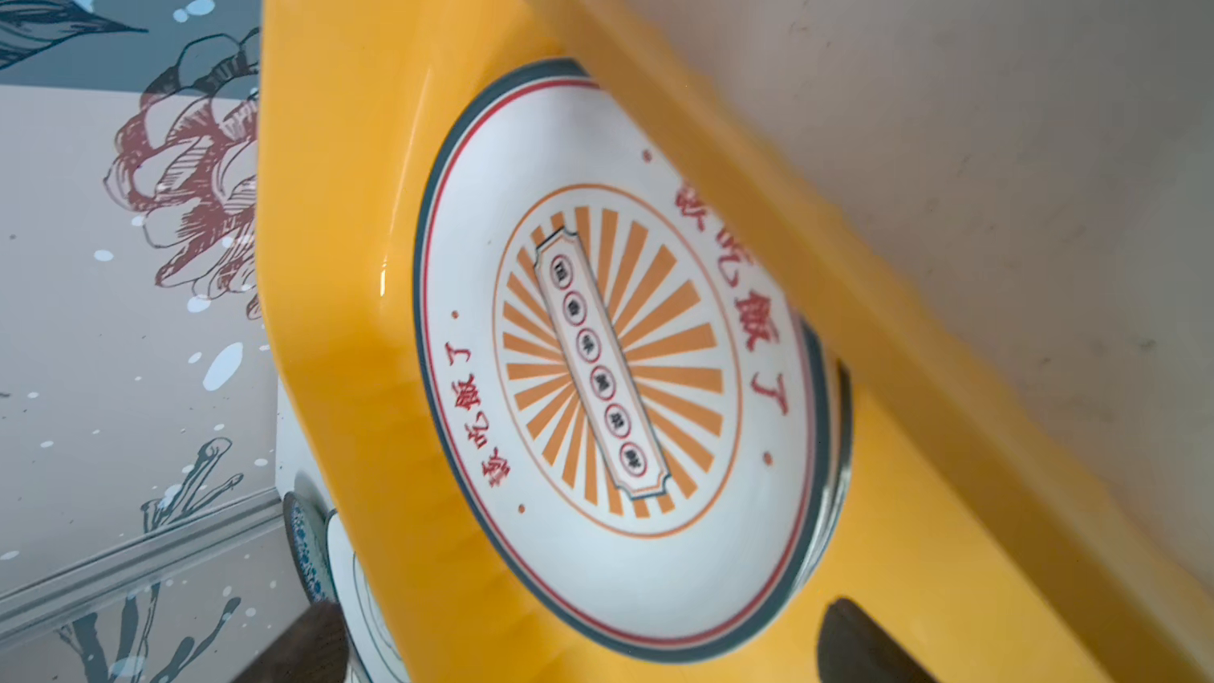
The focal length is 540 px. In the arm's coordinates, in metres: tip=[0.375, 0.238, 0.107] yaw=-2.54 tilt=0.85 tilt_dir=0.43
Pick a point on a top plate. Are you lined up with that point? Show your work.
Top plate: pixel (636, 388)
Spot straight below the gripper: (783, 472)
Offset right in the picture ≈ -0.052 m
Offset up in the picture ≈ 0.002 m
Picture right, in the arm's axes = (cos(yaw), sin(yaw)) = (cos(-2.54), sin(-2.54)) = (-0.824, -0.566)
Picture up, in the arm's axes = (-sin(yaw), cos(yaw)) = (0.566, -0.824)
Move = offset right · picture right + offset up · picture up = -0.052 · (-0.824, -0.566) + 0.002 · (0.566, -0.824) = (0.044, 0.028) m
Target = tip + move = (0.375, 0.238) + (0.044, 0.028) = (0.419, 0.266) m
Distance to move = √(0.044² + 0.028²) = 0.052 m
Lined up (within 0.02 m)? 0.052 ≥ 0.02, so no
